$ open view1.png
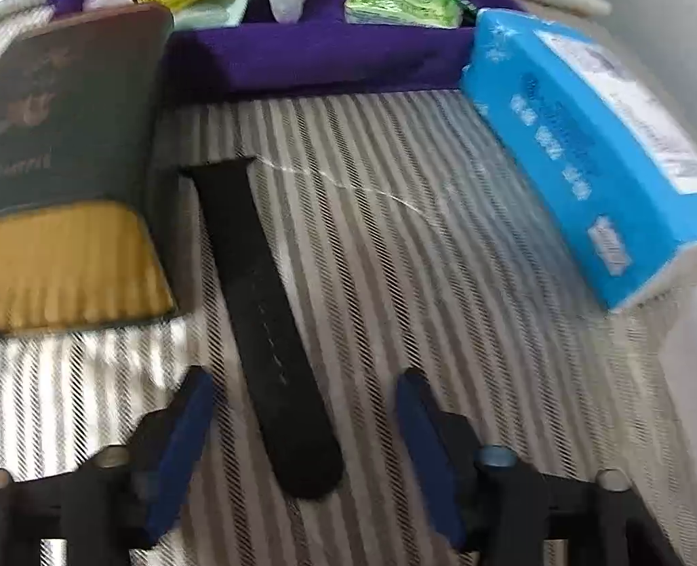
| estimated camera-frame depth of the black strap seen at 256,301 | 139 mm |
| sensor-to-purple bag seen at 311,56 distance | 178 mm |
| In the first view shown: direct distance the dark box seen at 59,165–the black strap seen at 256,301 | 79 mm |
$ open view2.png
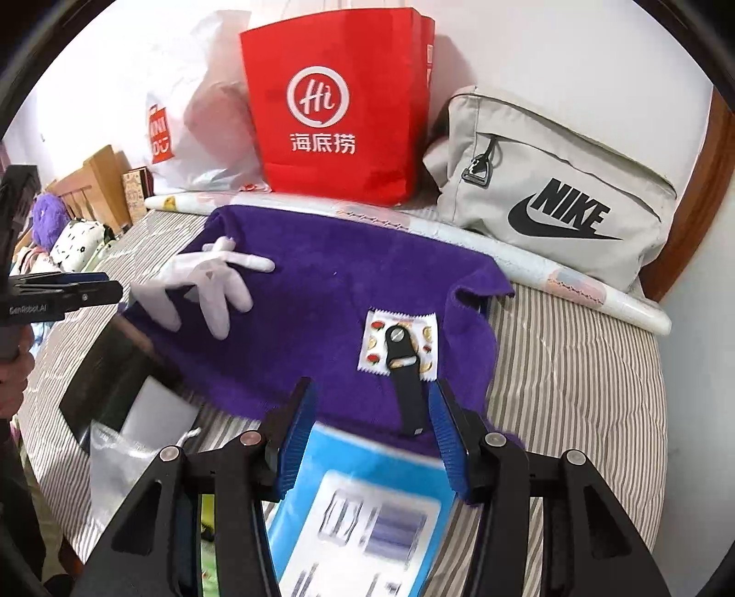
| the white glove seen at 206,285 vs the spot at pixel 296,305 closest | The white glove seen at 206,285 |
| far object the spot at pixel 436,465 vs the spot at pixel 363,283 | The spot at pixel 363,283 |
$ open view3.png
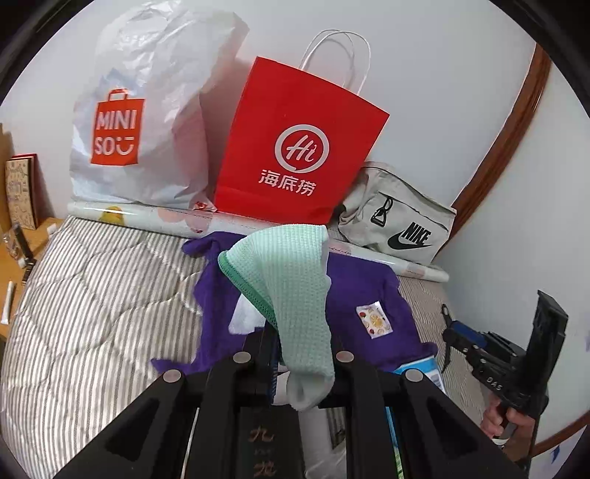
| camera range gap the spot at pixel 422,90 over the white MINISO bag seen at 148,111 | 156 mm |
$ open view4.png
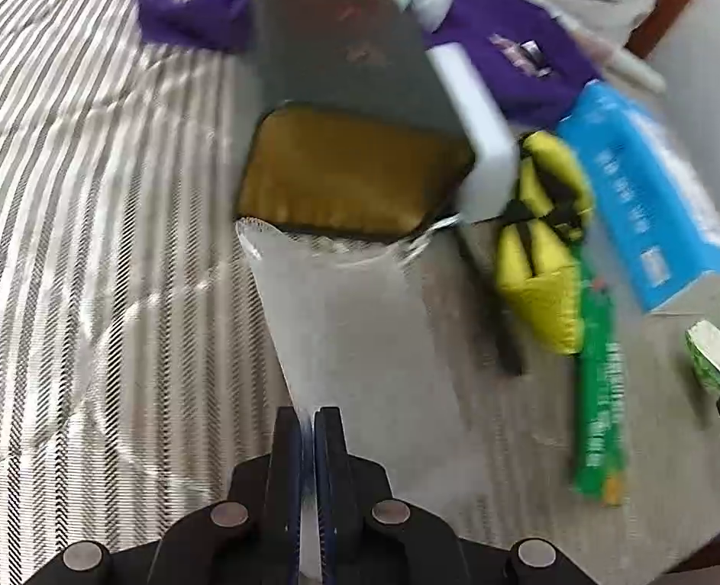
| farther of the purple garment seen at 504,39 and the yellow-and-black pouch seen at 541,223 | The purple garment |
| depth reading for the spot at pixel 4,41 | 178 mm |
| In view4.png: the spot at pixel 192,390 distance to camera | 138 mm |
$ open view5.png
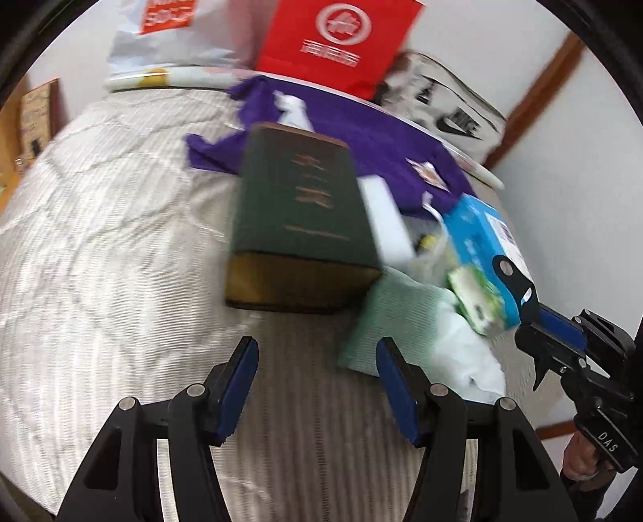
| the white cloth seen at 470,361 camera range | 132 mm |
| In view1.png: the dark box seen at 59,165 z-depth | 78 mm |
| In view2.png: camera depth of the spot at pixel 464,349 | 215 mm |
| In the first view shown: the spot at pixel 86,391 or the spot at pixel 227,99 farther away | The spot at pixel 227,99 |
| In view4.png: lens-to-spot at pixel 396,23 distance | 184 mm |
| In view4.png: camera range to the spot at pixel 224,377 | 144 mm |
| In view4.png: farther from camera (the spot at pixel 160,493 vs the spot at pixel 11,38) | The spot at pixel 11,38 |
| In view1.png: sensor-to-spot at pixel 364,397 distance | 129 mm |
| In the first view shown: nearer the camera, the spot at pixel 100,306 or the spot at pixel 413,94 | The spot at pixel 100,306 |
